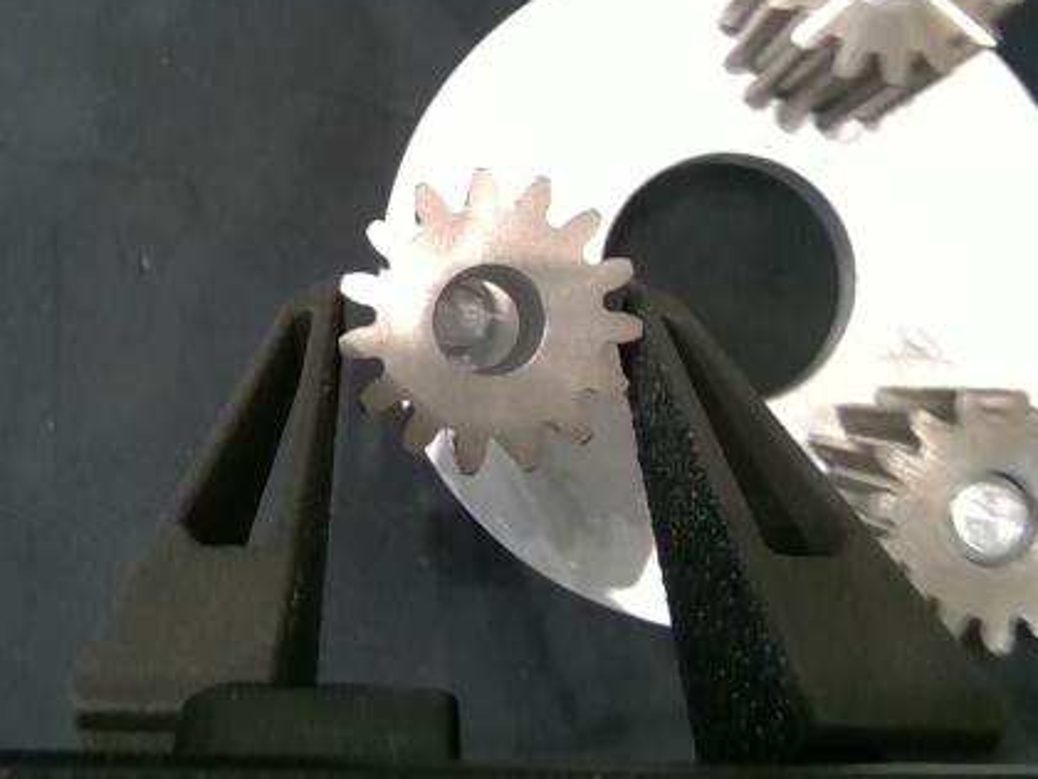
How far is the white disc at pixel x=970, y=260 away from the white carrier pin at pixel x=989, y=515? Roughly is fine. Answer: Around 0.06 m.
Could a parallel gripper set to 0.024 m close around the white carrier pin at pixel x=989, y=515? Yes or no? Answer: Yes.
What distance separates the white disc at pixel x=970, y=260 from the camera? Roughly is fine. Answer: Around 0.16 m.
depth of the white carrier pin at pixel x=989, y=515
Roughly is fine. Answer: Around 0.13 m.
